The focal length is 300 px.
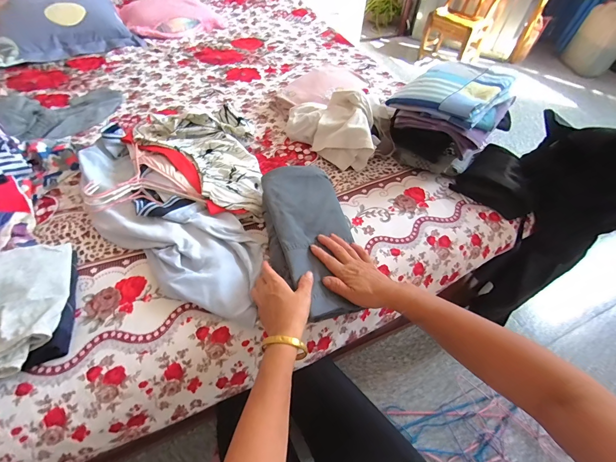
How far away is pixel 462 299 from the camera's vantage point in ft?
3.128

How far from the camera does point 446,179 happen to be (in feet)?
2.268

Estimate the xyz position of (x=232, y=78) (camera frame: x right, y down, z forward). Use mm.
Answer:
(-242, -490, 955)

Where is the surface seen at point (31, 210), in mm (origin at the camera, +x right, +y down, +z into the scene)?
(-533, -39, 572)

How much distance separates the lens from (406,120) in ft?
2.230

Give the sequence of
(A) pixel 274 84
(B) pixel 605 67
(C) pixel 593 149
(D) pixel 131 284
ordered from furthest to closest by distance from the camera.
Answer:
(B) pixel 605 67 > (A) pixel 274 84 > (C) pixel 593 149 > (D) pixel 131 284

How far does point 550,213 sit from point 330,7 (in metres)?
1.517

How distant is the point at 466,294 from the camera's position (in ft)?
3.062

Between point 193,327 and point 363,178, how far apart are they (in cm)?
46.5

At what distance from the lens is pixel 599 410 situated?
0.271 meters

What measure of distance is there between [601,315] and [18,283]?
152.0cm

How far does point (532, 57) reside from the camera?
2012 millimetres

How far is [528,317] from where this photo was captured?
988 millimetres

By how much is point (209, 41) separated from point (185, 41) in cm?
8.9

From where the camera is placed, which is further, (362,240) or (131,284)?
(362,240)

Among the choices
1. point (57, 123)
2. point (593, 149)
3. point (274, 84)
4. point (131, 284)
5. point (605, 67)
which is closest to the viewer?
point (131, 284)

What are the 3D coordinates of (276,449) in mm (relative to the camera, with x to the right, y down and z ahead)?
(-32, 223, 303)

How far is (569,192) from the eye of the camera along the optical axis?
23.34 inches

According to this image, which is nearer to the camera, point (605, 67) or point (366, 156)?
point (366, 156)

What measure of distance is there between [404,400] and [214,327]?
658 millimetres

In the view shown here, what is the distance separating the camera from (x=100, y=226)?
0.539 metres

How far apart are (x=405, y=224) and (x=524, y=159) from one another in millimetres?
347

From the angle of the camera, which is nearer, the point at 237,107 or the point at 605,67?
the point at 237,107
